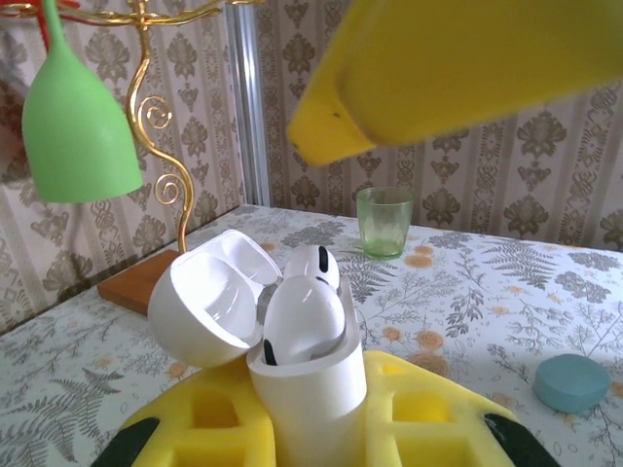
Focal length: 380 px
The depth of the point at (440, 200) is 70 centimetres.
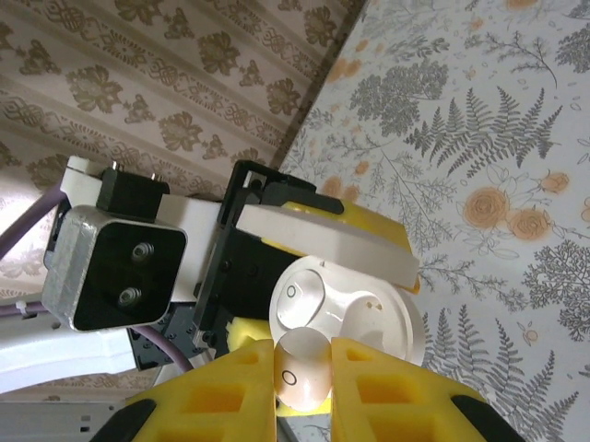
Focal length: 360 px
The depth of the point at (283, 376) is 8 centimetres.
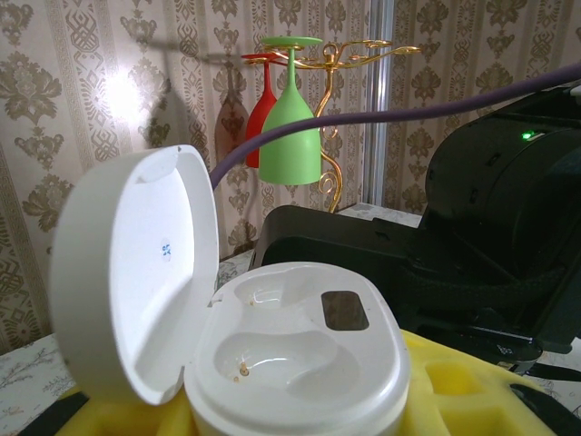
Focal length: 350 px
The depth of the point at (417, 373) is 6 centimetres.
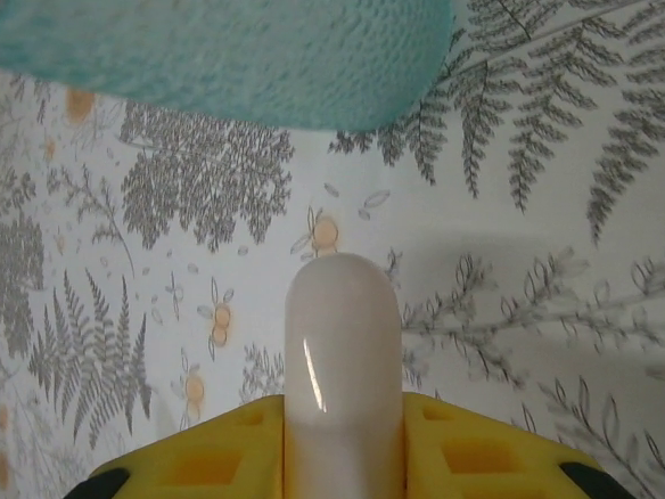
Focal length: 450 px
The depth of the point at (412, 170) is 13 centimetres.
